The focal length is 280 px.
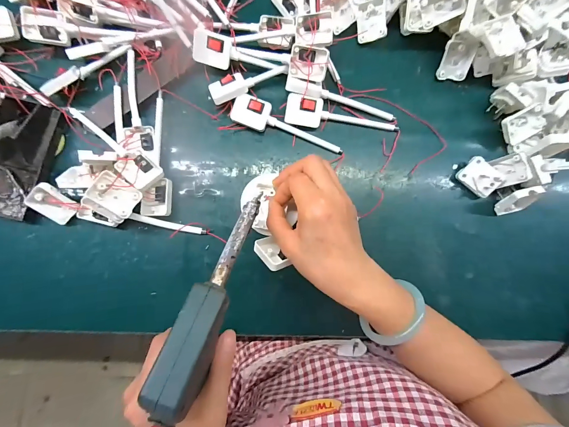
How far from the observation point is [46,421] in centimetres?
99.0

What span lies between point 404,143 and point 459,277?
194 mm

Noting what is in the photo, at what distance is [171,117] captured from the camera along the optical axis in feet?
1.253

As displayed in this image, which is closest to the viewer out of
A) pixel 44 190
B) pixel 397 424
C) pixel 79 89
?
pixel 397 424

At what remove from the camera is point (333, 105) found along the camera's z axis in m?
0.391

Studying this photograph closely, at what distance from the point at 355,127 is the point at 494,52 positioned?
17.9cm

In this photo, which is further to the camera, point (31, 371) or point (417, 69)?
point (31, 371)

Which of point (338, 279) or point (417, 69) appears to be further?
point (417, 69)

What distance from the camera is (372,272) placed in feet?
0.846

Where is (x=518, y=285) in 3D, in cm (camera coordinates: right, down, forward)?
(31.5, 9.7, 38.0)

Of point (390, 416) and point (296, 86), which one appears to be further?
point (296, 86)

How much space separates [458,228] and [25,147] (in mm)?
561

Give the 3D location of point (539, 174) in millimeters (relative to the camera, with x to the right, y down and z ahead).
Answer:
(320, -48, 355)

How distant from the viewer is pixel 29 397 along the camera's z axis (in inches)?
38.65

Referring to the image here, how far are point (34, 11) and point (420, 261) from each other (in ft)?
1.900

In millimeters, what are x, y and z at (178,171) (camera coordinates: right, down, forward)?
(-142, -55, 377)

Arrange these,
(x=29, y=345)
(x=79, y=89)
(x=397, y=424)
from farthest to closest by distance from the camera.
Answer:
(x=29, y=345) > (x=79, y=89) > (x=397, y=424)

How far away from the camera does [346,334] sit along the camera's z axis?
36.1cm

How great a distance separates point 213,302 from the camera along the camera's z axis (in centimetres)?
20.1

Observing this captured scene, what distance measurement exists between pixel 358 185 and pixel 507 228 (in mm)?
216

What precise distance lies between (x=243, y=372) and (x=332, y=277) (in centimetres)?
24.4

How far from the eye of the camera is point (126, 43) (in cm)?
38.1

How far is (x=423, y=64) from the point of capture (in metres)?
0.400
